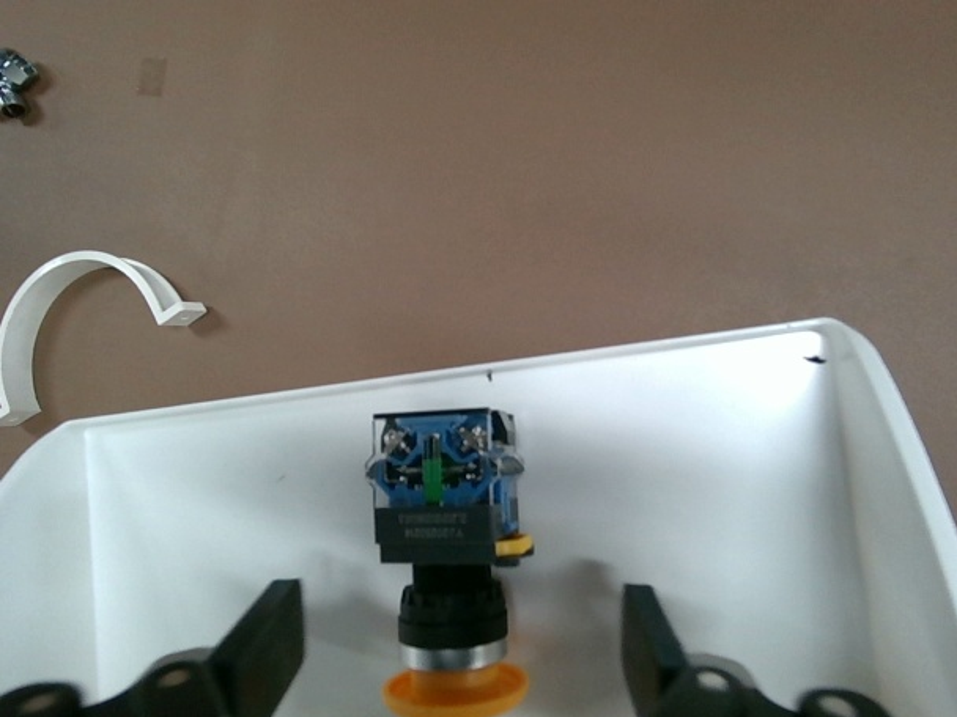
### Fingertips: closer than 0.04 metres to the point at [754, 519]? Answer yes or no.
No.

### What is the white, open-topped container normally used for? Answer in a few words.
Holding or storing things.

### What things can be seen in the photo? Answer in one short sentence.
A push-button switch with an orange head, a white bin, a curved white clip, a shiny metal fitting and black gripper fingers are on or above a brown surface.

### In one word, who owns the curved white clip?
Unknown

